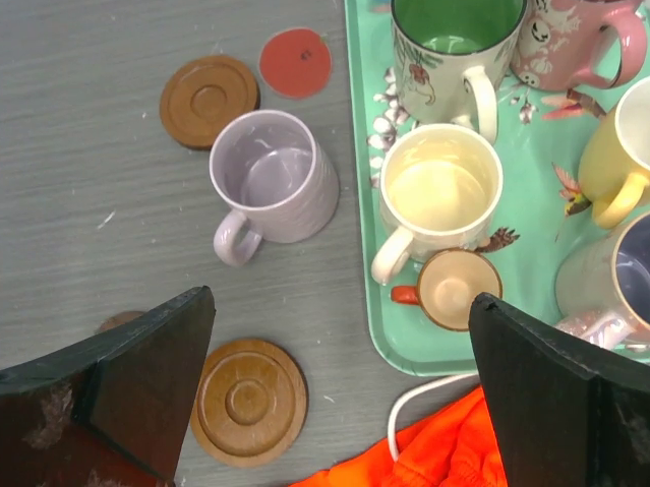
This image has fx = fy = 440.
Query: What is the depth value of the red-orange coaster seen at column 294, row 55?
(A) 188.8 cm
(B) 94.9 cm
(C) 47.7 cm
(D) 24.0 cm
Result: (C)
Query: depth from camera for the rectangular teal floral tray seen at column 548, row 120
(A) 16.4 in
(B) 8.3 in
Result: (A)
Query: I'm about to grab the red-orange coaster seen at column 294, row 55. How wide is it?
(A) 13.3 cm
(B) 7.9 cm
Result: (B)
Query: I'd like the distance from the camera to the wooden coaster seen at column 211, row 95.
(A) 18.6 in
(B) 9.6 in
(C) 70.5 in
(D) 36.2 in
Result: (A)
